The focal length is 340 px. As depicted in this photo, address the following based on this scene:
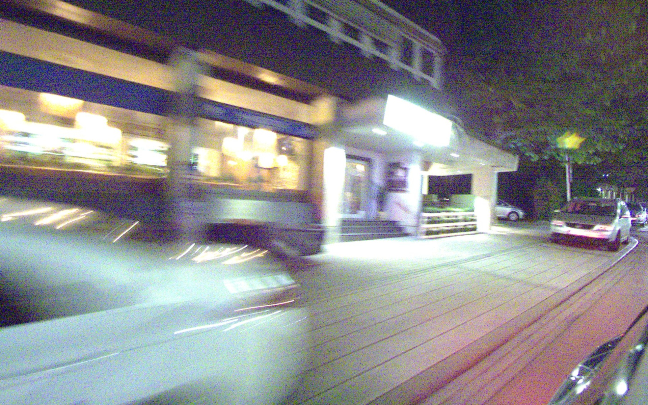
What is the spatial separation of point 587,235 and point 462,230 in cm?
359

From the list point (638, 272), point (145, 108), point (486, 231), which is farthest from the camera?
point (486, 231)

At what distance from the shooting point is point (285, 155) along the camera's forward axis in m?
10.00

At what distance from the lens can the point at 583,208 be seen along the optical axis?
12.4 metres

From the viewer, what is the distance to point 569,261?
808 cm

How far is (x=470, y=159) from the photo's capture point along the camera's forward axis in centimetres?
1322

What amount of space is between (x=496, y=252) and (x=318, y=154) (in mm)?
5291

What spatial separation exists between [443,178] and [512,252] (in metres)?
27.3

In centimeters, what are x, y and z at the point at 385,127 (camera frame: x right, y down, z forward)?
(167, -175, 849)

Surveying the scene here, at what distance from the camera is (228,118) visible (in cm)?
774

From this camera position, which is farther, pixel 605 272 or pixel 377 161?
pixel 377 161

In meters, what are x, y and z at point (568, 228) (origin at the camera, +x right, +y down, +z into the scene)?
(7.96, 0.93, 10.71)

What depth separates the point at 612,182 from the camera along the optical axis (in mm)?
38101

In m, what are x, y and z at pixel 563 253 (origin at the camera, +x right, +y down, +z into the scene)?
(6.55, 1.43, 9.01)

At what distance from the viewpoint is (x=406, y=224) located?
11.4m

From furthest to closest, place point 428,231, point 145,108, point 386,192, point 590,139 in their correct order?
point 590,139 → point 386,192 → point 428,231 → point 145,108

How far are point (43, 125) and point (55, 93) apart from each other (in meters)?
8.45

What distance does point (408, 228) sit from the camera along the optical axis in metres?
11.3

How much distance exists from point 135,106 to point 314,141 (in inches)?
177

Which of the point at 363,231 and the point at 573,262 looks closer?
the point at 573,262

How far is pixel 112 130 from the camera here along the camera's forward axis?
13.0 m

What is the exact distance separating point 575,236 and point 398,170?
5.84 meters

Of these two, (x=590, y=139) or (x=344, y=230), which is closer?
(x=344, y=230)
